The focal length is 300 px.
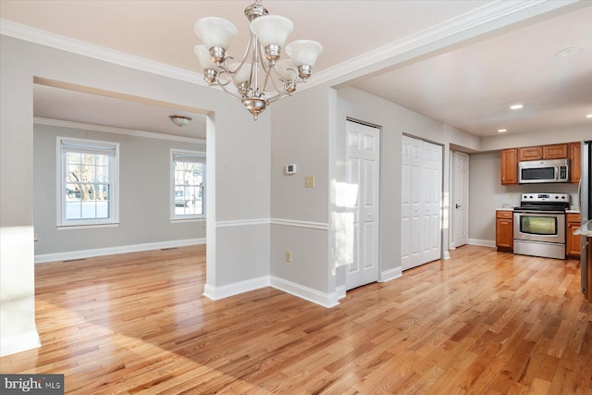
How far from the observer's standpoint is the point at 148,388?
187 cm

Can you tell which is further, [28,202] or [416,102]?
[416,102]

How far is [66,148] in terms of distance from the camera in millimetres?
5508

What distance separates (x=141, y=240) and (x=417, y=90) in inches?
231

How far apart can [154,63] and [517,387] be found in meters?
3.87

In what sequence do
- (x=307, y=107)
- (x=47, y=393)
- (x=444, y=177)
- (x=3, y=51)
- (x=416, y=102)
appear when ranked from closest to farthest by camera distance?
(x=47, y=393) < (x=3, y=51) < (x=307, y=107) < (x=416, y=102) < (x=444, y=177)

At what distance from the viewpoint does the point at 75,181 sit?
566 centimetres

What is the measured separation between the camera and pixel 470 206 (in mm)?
7219

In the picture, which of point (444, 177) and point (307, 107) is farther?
point (444, 177)

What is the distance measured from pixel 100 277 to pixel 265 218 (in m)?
2.63

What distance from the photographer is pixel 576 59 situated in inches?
114

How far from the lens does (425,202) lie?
16.4 feet

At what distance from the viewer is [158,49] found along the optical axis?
2.72 m

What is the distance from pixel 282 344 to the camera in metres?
2.42

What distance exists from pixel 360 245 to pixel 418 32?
239 centimetres

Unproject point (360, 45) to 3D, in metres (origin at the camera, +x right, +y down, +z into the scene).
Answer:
(0.56, -1.32, 2.64)

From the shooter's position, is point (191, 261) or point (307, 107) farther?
point (191, 261)

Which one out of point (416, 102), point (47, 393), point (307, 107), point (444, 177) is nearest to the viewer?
point (47, 393)

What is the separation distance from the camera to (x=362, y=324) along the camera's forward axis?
2.79 m

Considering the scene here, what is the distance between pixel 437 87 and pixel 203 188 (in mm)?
5569

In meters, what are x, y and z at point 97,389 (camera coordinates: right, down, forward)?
(-1.20, 1.17, 1.84)

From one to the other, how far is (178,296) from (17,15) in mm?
2893

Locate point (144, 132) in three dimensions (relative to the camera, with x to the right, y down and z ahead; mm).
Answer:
(-3146, -1347, 6320)
